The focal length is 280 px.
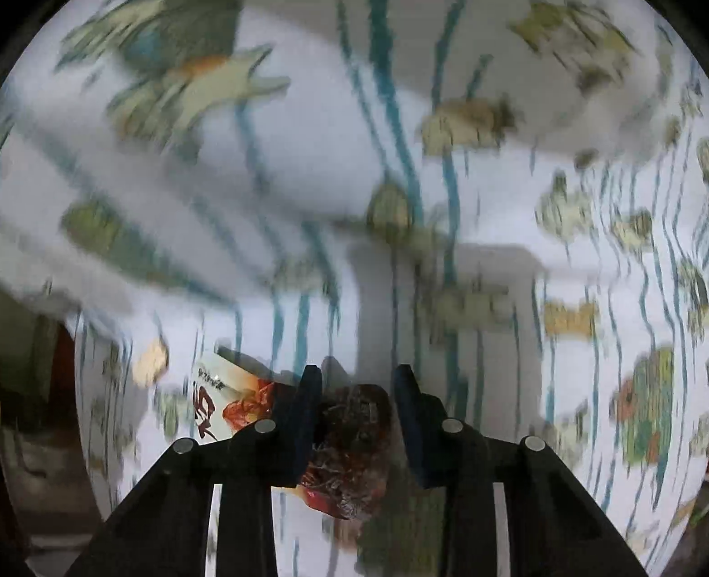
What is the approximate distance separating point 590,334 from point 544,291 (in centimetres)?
3.7

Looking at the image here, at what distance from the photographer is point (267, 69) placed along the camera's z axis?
41 mm

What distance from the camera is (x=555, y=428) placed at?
0.094 meters

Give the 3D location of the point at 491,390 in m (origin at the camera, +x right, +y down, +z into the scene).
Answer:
(0.063, 0.046, 0.111)

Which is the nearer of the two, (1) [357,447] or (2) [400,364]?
(1) [357,447]

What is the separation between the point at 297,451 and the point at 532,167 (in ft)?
0.424

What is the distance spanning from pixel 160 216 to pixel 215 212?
0.77 inches

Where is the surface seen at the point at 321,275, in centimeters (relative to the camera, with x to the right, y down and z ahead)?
(-1.5, -0.6, 12.6)

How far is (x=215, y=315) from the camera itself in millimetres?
146

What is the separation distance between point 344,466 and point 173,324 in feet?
0.478

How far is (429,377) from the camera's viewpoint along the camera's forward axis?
12.0 centimetres

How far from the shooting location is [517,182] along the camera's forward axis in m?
0.091

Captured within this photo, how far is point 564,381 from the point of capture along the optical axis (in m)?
0.102

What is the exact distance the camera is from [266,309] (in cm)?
14.5

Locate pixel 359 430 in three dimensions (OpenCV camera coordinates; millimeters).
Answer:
(2, 53, 94)

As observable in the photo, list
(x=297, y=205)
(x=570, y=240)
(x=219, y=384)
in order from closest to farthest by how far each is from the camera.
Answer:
(x=297, y=205), (x=570, y=240), (x=219, y=384)

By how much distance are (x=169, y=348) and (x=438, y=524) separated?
0.195 meters

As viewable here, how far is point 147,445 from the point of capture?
5.42 inches

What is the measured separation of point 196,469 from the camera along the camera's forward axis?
54mm

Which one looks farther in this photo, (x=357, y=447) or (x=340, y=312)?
(x=340, y=312)

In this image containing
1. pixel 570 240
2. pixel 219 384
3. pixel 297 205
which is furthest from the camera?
pixel 219 384

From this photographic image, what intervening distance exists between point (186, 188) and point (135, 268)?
0.062 m
